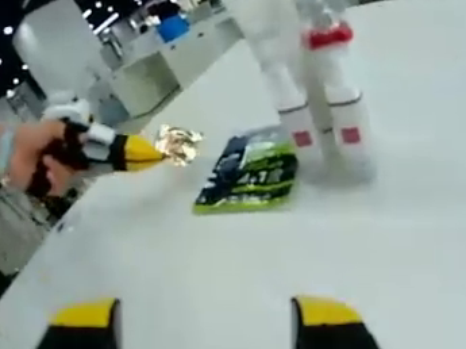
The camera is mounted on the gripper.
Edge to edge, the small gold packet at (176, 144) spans 5.6 centimetres.
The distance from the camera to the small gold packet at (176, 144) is 36.0 centimetres.
